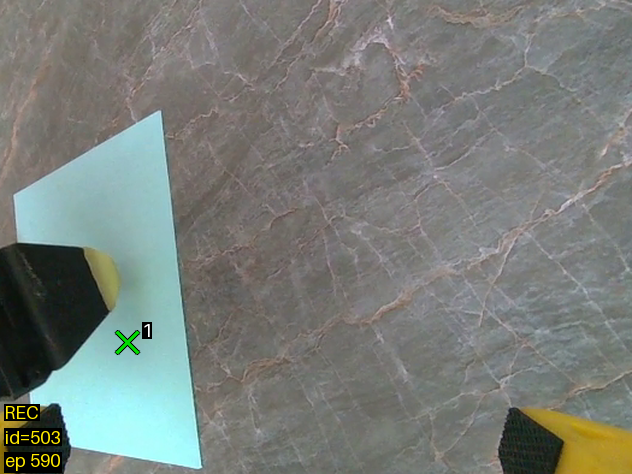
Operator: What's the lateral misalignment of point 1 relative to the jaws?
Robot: Something like 9.1 centimetres left.
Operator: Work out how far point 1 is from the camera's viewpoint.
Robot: 27.5 centimetres from the camera.
